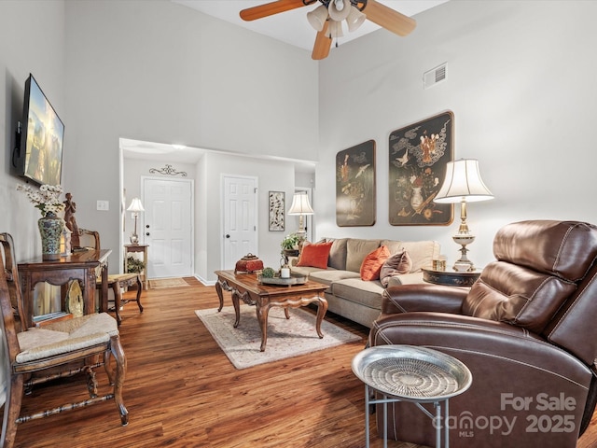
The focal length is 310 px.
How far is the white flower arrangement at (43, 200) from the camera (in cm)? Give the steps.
Endpoints: (17, 190), (62, 190)
Actual size ≈ 33.0 cm
Apparent size = 62 - 17 = 45 px
Distance = focal length × actual size / apparent size = 310 × 33.0 / 45 = 227.3 cm
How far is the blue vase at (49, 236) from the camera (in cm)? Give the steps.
Endpoints: (48, 212), (55, 258)
Actual size ≈ 33.6 cm
Apparent size = √((55 - 48)² + (258 - 212)²) = 47 px
Distance = focal length × actual size / apparent size = 310 × 33.6 / 47 = 221.6 cm
